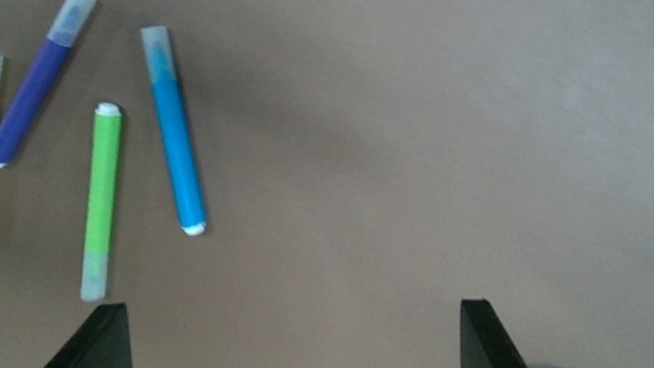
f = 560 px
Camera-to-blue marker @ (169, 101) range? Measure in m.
0.345

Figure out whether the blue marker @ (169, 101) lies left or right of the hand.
left

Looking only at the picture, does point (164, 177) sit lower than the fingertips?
no

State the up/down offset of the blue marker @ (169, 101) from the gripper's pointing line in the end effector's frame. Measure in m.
up 0.042

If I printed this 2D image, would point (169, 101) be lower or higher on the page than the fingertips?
higher

